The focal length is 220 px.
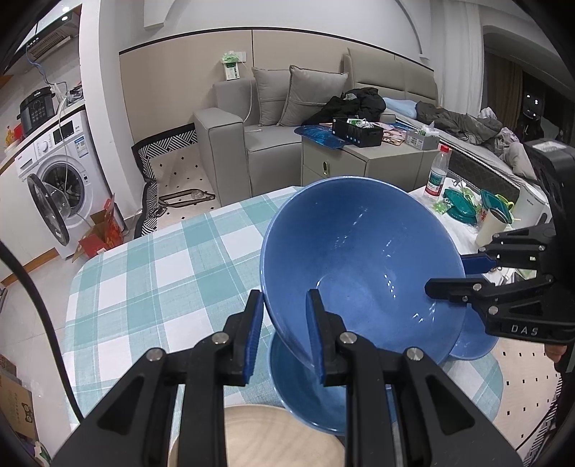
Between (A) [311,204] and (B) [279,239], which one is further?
(A) [311,204]

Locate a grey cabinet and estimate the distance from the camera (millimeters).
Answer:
[363, 162], 659 millimeters

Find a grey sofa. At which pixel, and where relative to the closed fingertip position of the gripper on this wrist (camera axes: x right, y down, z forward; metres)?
(252, 129), offset (-0.226, -0.766, 1.206)

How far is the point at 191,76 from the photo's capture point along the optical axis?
1182mm

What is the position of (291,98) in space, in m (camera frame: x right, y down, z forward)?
(0.039, -0.913, 1.220)

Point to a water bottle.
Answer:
(437, 172)

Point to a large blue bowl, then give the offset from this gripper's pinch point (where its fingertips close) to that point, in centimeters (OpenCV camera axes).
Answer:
[363,266], offset (7.5, -0.8, 7.3)

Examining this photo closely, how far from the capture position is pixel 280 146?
1106 millimetres

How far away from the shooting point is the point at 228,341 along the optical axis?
76 mm

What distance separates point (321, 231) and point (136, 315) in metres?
0.33

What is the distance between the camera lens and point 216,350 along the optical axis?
0.07 m

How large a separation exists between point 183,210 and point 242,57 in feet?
4.05

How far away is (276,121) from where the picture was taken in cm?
140.6

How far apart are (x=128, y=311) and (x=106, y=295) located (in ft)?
0.27

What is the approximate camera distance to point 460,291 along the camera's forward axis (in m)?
0.12

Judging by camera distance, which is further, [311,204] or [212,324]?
[212,324]

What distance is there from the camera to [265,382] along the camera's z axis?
235 mm

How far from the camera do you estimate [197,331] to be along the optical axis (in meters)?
0.28

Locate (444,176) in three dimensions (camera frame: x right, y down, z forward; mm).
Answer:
(553, -220, 601)

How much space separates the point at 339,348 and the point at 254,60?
1.91 metres

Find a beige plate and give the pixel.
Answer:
(259, 438)

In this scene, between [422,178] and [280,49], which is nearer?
[422,178]
